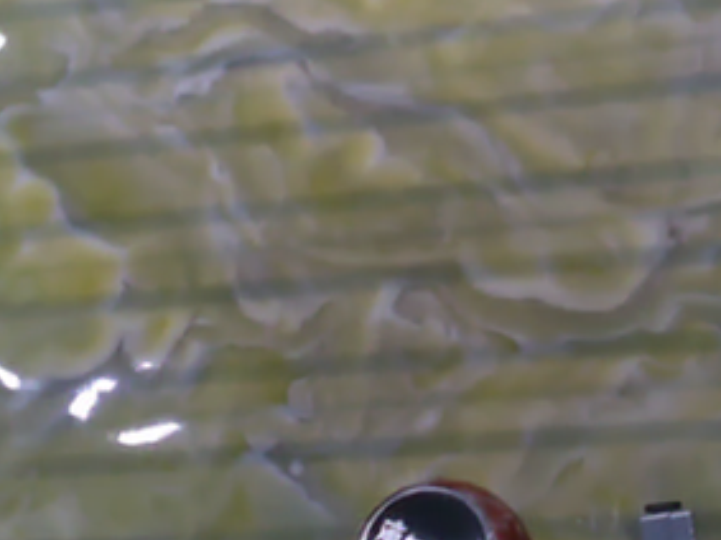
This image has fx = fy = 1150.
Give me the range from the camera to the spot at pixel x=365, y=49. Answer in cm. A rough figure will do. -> about 57 centimeters
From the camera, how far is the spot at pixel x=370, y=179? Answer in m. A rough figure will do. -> about 0.56 meters
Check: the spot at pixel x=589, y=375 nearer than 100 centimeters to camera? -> yes
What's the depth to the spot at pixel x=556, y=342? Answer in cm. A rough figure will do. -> about 52 centimeters
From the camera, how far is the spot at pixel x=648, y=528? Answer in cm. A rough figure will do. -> about 47 centimeters
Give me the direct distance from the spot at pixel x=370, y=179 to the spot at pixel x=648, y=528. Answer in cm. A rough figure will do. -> about 21 centimeters
